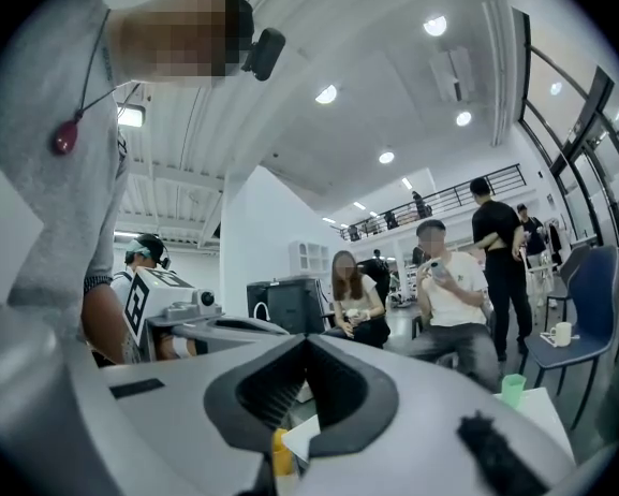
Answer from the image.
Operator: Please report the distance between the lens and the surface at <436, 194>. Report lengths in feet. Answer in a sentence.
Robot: The depth is 16.1 ft.
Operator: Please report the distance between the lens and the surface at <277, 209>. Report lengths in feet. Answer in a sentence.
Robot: The depth is 10.8 ft.
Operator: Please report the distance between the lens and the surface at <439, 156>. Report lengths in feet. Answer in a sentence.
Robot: The depth is 15.0 ft.
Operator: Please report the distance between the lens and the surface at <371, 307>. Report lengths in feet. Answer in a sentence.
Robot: The depth is 3.9 ft.
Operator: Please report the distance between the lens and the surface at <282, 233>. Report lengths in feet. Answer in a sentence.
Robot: The depth is 10.6 ft.
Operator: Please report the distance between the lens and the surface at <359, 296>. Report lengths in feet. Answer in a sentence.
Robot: The depth is 3.9 ft.
